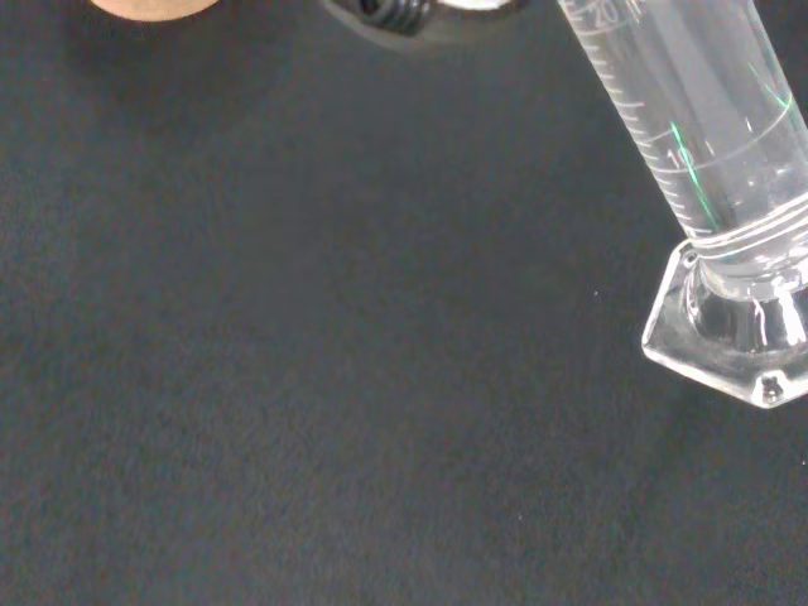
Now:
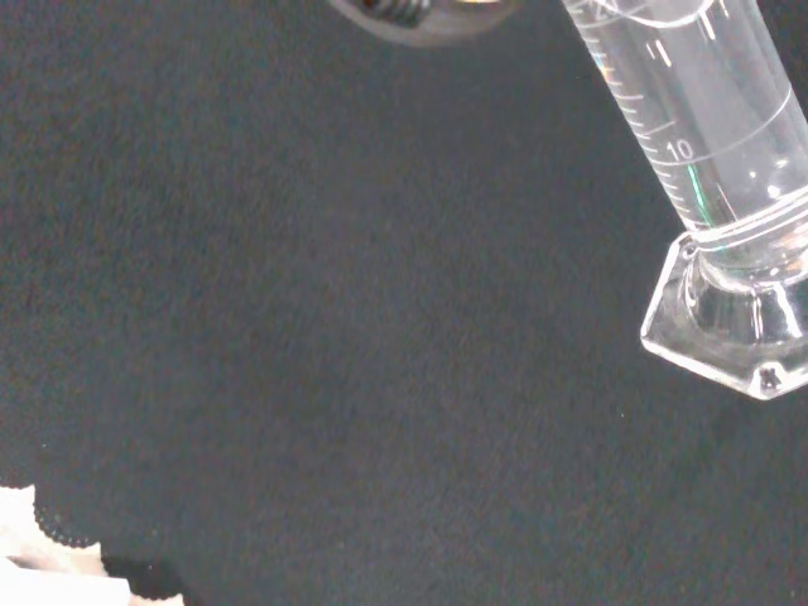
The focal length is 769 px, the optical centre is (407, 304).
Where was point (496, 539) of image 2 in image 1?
out of view
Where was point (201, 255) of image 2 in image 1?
[68, 412]
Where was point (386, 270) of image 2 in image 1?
[255, 400]
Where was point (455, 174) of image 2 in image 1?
[310, 296]
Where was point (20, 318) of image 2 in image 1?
out of view
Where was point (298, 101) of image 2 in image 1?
[153, 249]
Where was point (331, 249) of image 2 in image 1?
[197, 386]
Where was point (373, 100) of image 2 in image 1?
[224, 238]
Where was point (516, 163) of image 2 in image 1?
[368, 276]
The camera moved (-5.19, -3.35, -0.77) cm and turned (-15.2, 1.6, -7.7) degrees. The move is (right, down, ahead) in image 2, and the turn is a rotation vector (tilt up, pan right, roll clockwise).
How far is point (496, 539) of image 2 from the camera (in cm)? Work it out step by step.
Same point in image 1: out of view, so can't triangulate
Depth ≈ 28.6 cm
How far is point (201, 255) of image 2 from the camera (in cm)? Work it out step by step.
Same point in image 1: (68, 412)
Lens distortion: small
With the camera's turn undone = (68, 412) rotated by (15.2, -1.6, 7.7) degrees = (42, 158)
Disparity in x = 42 − 201 = -159 px
Pixels from centre = 42 − 407 = -365 px
Depth = (focal length × move right − pixels from centre × move ahead) ÷ disparity = (769 × (-5.19) − (-365) × (-0.77)) ÷ (-159) = (-3991.11 − 281.05) ÷ (-159) = -4272.16 ÷ (-159) = 26.9 cm
